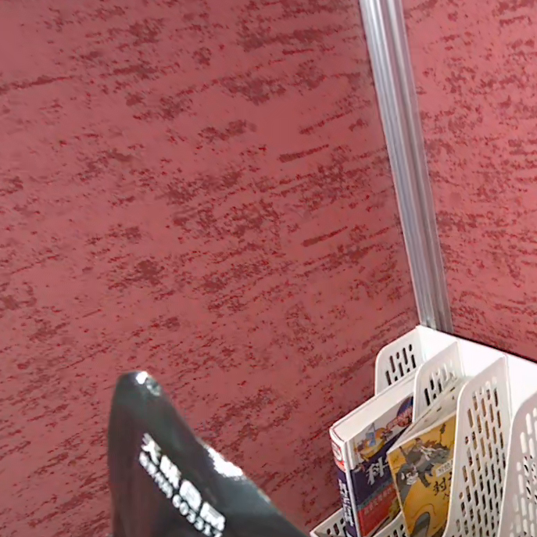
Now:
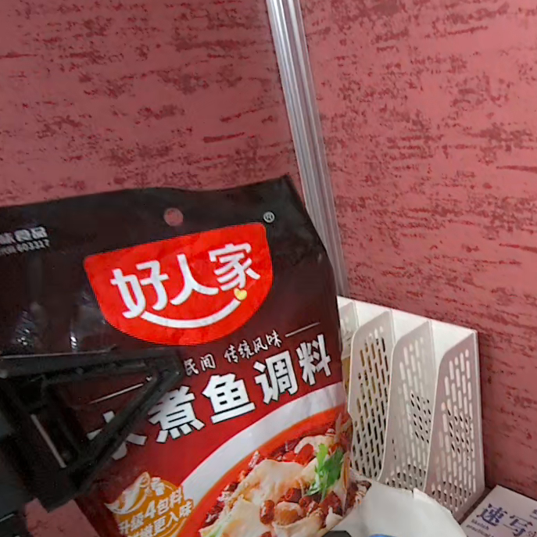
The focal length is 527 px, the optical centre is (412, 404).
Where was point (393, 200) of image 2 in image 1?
[514, 220]
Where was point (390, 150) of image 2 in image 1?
[513, 156]
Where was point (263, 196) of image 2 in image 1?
moved
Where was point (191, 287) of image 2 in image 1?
moved
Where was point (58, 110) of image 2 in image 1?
[102, 144]
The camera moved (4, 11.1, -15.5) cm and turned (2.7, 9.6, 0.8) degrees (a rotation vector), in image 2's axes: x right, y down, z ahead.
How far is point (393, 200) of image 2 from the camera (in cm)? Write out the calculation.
Same point in image 1: (514, 220)
Lens distortion: small, but non-square pixels can throw off triangulation
Depth by eye ≈ 76.4 cm
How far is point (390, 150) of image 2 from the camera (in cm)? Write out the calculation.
Same point in image 1: (513, 156)
Lens distortion: small, but non-square pixels can throw off triangulation
Depth by eye ≈ 72.6 cm
